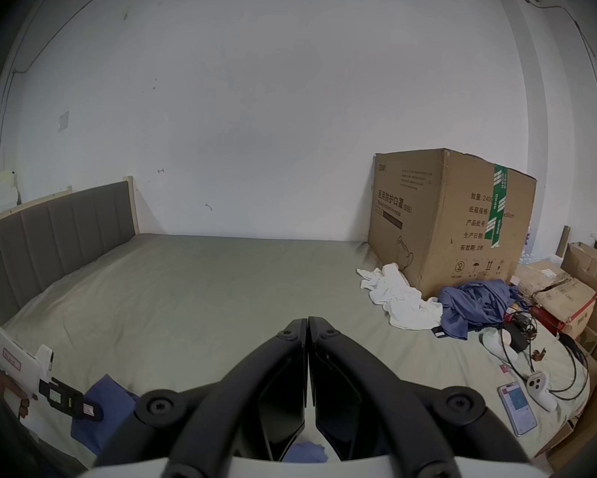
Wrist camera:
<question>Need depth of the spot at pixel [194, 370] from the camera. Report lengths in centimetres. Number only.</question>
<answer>36.9</answer>
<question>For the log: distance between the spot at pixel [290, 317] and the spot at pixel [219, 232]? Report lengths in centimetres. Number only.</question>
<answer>81.0</answer>
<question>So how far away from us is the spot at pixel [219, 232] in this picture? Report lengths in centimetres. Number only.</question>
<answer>119.3</answer>
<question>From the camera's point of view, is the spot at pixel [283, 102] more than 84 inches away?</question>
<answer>No</answer>
